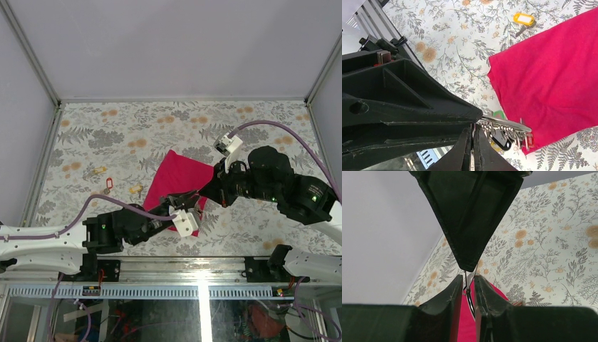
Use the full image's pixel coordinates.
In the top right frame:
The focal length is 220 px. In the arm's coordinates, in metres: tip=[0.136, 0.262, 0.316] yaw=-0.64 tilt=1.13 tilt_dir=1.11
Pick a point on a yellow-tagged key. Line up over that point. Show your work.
Yellow-tagged key: at (524, 18)
Where the gripper would land: (532, 147)
Gap right in the image ≈ -0.002 m
Gap up in the image ≈ 0.277 m
Image right, in the arm's axes = (cos(yaw), sin(yaw)) = (cos(-0.64), sin(-0.64)) = (0.802, -0.597)
Image up, in the arm's axes = (-sin(yaw), cos(yaw)) = (0.597, 0.802)
Move = gap right * image right + gap up * image up = -0.002 * (0.802, -0.597) + 0.277 * (0.597, 0.802) = (0.164, 0.223) m
Target = tip + move = (0.136, 0.262) + (0.164, 0.223) = (0.300, 0.485) m
Distance to move = sqrt(0.164^2 + 0.223^2) = 0.277 m
Lined up already (within 0.02 m)? 0.277 >= 0.02, so no
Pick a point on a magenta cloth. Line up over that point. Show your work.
Magenta cloth: at (574, 68)
Where the gripper would land: (532, 147)
Gap right in the image ≈ 0.087 m
Gap up in the image ≈ 0.144 m
Image right, in the arm's axes = (cos(yaw), sin(yaw)) = (cos(-0.64), sin(-0.64)) = (0.802, -0.597)
Image up, in the arm's axes = (-sin(yaw), cos(yaw)) = (0.597, 0.802)
Move = gap right * image right + gap up * image up = 0.087 * (0.802, -0.597) + 0.144 * (0.597, 0.802) = (0.156, 0.064) m
Target = tip + move = (0.136, 0.262) + (0.156, 0.064) = (0.292, 0.326) m
Distance to move = sqrt(0.156^2 + 0.064^2) = 0.169 m
Lined up already (within 0.02 m)? 0.169 >= 0.02, so no
